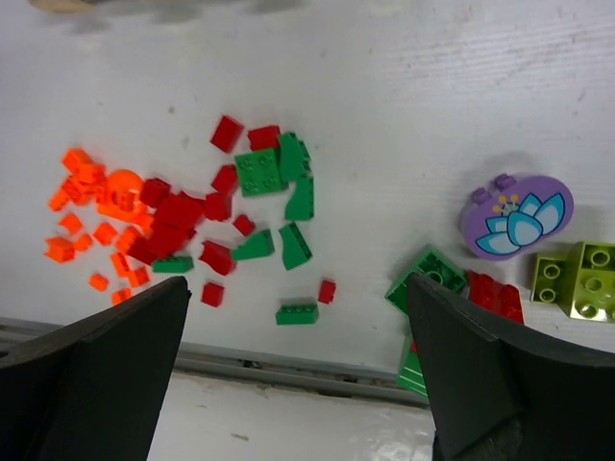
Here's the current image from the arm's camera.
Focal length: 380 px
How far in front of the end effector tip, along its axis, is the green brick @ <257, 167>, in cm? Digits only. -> 13.3
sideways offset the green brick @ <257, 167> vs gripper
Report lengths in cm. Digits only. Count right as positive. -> -3.2
